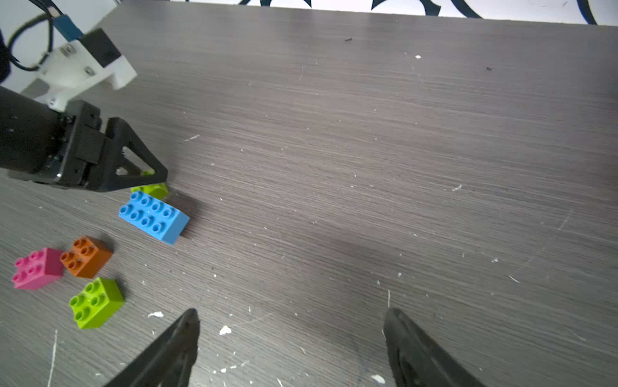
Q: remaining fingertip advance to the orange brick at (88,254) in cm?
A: approx. 11.8 centimeters
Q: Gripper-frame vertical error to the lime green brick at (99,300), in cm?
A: down 9.1 centimeters
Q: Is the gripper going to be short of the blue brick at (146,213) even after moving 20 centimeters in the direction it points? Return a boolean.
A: false
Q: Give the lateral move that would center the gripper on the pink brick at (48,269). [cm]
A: left 28.2 centimeters
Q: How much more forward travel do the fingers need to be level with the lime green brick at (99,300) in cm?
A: approx. 8.1 centimeters
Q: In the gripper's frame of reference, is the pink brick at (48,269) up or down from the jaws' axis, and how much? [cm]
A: down 8.8 centimeters
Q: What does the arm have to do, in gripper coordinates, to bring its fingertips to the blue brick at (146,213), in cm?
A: left 16.1 centimeters, down 2.8 centimeters and forward 13.0 centimeters
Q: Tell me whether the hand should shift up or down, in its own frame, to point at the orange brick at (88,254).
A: down
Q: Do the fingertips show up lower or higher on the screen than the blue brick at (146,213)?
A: lower
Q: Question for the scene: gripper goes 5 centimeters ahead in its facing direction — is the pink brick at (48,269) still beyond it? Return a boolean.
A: true
